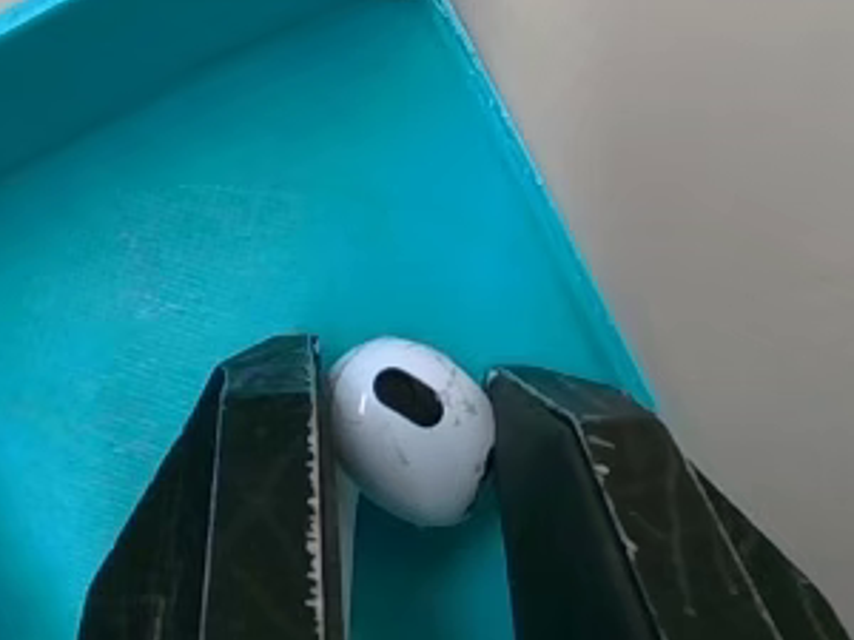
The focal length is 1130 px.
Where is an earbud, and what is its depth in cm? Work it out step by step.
Pixel: (414, 422)
Endpoints: (412, 342), (412, 521)
Size in pixels = 521 − 342 = 179 px
Physical size ≈ 1.5 cm
Distance from the camera = focal length × physical size ÷ size in pixels = 1130 × 1.5 ÷ 179 = 9.5 cm
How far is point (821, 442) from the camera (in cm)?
11.1
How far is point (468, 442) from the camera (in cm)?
9.3
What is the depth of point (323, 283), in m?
0.114
